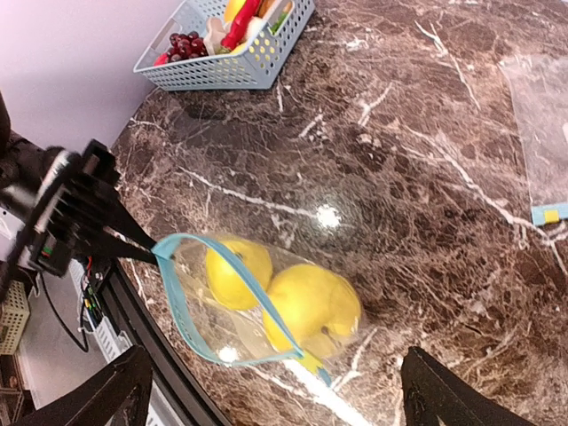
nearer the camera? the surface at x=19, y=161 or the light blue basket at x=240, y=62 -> surface at x=19, y=161
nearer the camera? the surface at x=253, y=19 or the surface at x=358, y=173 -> surface at x=358, y=173
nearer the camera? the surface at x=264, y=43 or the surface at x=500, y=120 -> surface at x=500, y=120
